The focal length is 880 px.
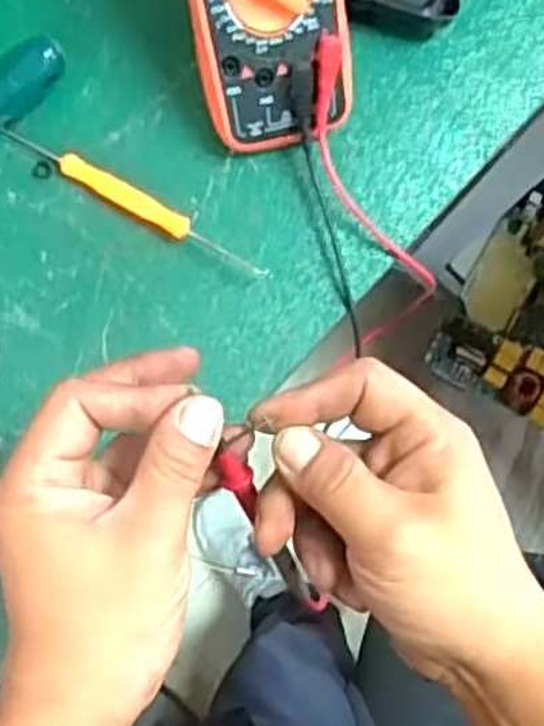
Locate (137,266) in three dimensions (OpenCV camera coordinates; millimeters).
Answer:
(-76, -52, 508)

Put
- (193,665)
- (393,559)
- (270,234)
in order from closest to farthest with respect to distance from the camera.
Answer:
(393,559), (270,234), (193,665)

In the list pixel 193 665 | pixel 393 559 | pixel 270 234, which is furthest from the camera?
pixel 193 665

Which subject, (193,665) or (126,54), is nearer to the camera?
(126,54)

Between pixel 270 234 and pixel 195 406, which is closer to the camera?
pixel 195 406

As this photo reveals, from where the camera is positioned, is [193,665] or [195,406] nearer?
[195,406]

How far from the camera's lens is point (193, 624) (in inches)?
47.94

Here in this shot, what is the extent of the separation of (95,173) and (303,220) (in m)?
0.12

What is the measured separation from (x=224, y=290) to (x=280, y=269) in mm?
34

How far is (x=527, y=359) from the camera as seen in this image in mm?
1105

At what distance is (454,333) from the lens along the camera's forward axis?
1109mm

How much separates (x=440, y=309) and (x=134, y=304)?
2.195 ft

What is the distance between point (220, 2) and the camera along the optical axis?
1.516ft

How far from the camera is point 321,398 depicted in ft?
1.04

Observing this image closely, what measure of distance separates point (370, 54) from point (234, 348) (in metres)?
0.18

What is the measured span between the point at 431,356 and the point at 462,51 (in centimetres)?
61.0

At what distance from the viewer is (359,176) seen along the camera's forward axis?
52.1 centimetres

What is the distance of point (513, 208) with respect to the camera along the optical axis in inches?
44.47

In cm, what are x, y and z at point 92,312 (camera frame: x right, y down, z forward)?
(-10.1, -2.6, 50.5)

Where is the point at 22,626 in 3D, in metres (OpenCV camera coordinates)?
(-0.085, 0.090, 0.288)

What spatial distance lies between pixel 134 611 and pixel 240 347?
24.2 cm

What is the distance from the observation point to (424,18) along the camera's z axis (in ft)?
1.74

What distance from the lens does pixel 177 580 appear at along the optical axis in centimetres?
29.3
